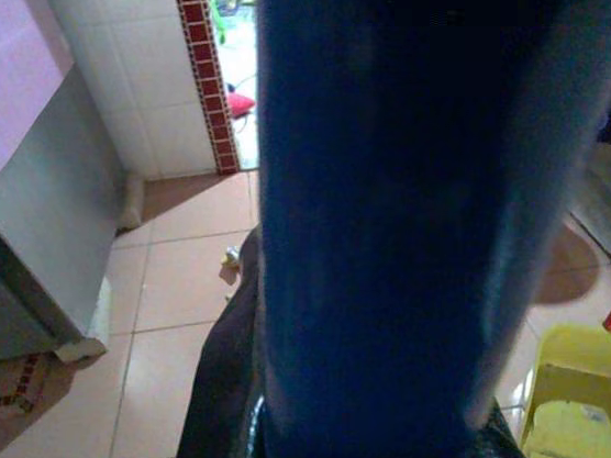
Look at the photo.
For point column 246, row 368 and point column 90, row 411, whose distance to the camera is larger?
Point column 90, row 411
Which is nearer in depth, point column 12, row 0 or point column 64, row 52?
Point column 12, row 0
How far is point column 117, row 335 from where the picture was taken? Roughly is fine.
950 mm
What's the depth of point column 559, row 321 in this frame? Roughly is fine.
941 mm
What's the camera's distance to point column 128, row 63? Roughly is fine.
1081 mm
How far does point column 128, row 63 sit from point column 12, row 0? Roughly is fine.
323 mm
